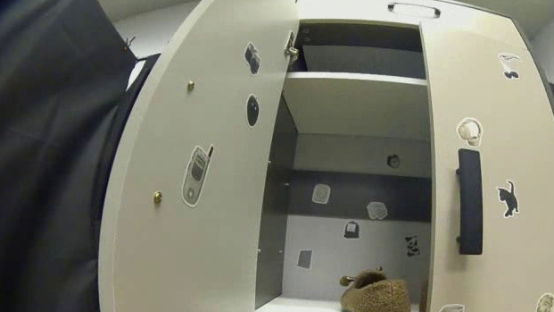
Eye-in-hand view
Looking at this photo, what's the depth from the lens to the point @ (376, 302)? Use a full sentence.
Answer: Judging by eye, the point @ (376, 302) is 11.1 inches from the camera.
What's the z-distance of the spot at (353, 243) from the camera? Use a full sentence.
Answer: The estimated depth of the spot at (353, 243) from the camera is 23.7 inches.
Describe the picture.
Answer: A pale cabinet decorated with stickers stands open, showing a shelf and a fuzzy brown object at the bottom, with dark fabric on the left.
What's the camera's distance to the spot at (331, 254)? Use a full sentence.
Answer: The distance from the camera to the spot at (331, 254) comes out to 23.9 inches.
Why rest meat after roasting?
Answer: Resting helps the meat keep its juices when it is cut.
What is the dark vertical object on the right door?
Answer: a black door handle
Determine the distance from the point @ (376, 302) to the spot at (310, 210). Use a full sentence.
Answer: Measured point to point, the point @ (376, 302) and the spot at (310, 210) are 14.7 inches apart.
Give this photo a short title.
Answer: Open cabinet with stickers
